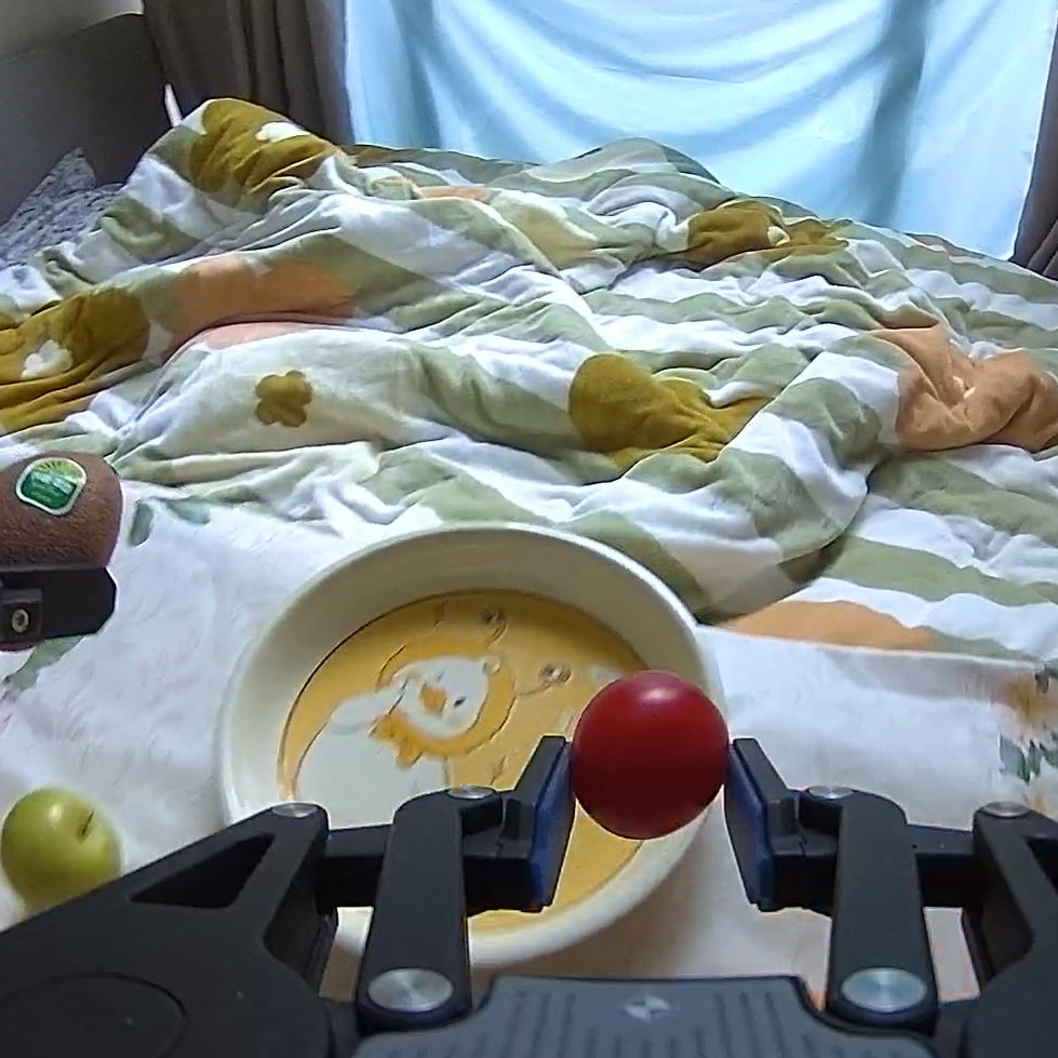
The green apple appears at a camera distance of 22.5 centimeters.
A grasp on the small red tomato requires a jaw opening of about 2.6 centimeters.
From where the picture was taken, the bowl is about 33.4 centimeters away.
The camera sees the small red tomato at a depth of 12.8 centimeters.
